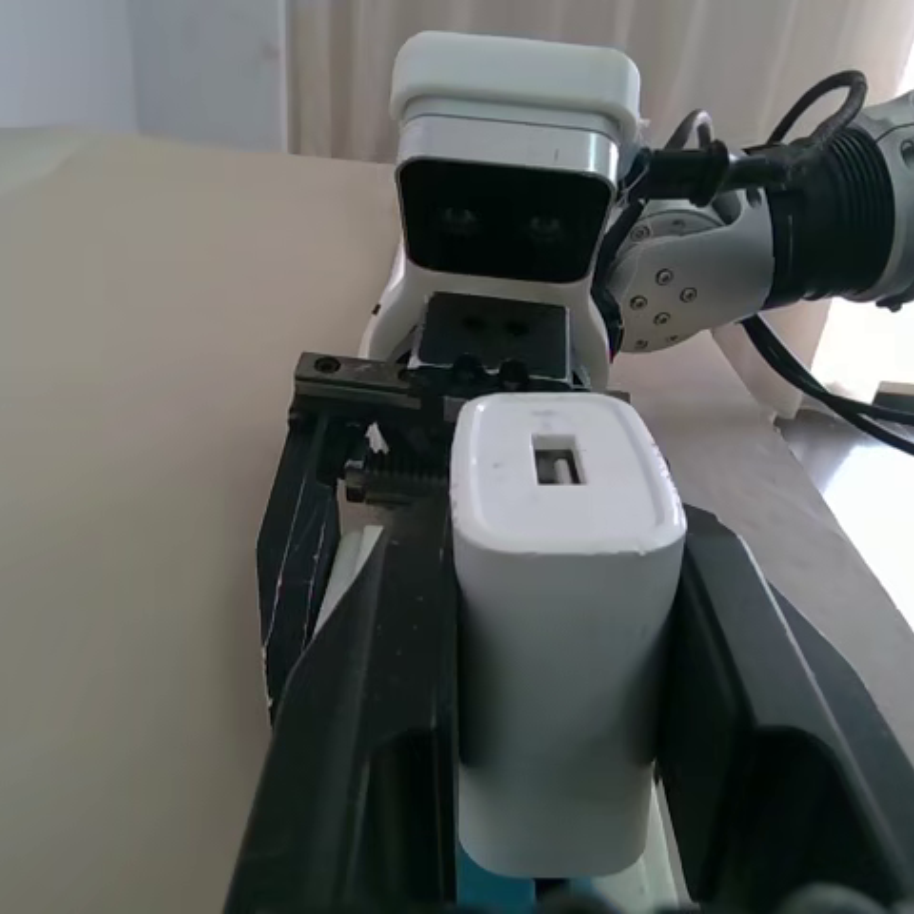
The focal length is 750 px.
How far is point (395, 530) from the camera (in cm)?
8.5
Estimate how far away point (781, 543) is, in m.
0.24
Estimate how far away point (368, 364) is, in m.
0.18
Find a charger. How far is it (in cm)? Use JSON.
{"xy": [562, 646], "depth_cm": 7.1}
